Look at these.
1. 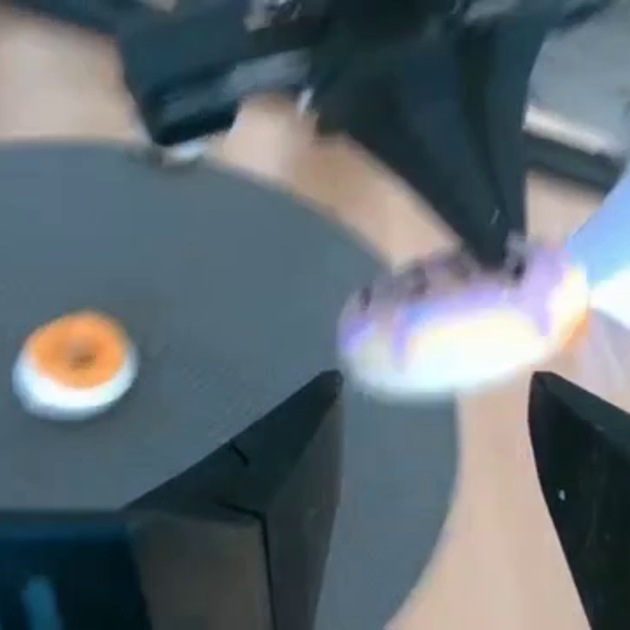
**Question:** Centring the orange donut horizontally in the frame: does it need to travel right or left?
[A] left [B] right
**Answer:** B

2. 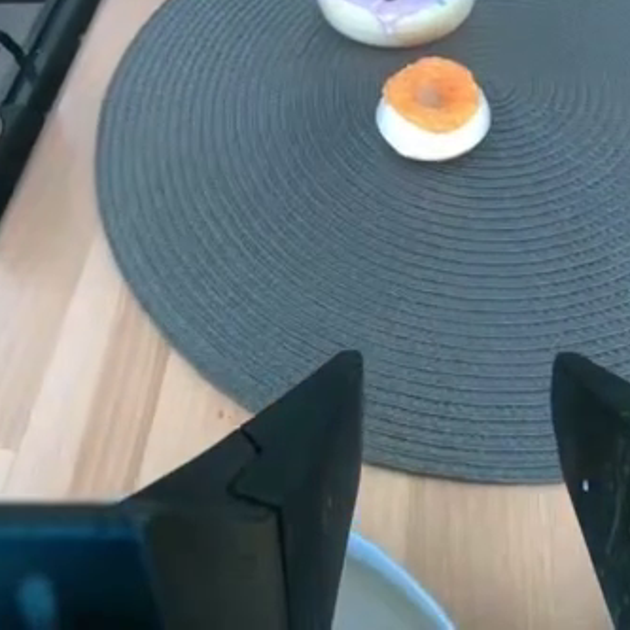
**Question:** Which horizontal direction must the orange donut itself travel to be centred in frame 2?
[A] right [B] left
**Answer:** B

